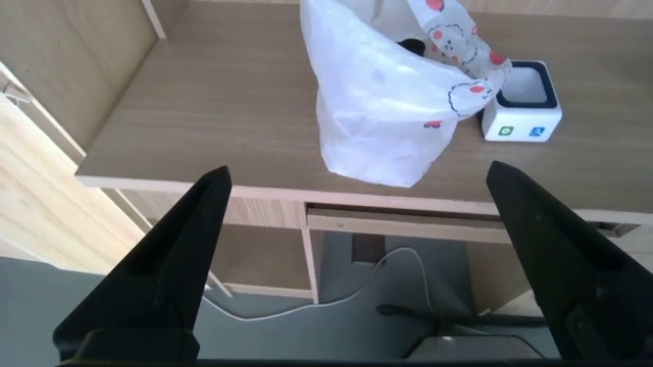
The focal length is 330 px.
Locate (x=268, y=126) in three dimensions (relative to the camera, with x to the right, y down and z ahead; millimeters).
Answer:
(-82, -99, 522)

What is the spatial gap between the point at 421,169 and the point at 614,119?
35.8 centimetres

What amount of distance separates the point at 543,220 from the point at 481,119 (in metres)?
0.486

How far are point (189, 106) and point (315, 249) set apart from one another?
402 mm

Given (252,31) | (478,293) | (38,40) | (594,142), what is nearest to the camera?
(38,40)

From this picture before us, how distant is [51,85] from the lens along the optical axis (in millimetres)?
458

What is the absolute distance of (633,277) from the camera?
0.242ft

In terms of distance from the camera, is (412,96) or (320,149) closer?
(412,96)

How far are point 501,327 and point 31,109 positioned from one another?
4.017ft

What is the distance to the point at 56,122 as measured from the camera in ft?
1.555

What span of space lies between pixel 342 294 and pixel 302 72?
2.397 feet

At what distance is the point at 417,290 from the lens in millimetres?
1089

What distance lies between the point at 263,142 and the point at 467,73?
0.299 metres

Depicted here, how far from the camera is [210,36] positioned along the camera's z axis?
66.0cm

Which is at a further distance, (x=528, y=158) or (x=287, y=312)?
(x=287, y=312)

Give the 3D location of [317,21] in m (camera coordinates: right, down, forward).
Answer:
(-0.004, -0.177, 0.351)

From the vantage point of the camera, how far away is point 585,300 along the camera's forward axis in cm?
7.9

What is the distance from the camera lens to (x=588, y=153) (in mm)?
499

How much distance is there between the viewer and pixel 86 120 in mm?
521

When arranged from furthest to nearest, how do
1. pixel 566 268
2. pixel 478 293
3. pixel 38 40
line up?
pixel 478 293
pixel 38 40
pixel 566 268

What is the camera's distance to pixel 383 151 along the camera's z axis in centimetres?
41.2

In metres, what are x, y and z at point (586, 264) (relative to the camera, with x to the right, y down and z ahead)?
(0.062, 0.017, 0.079)
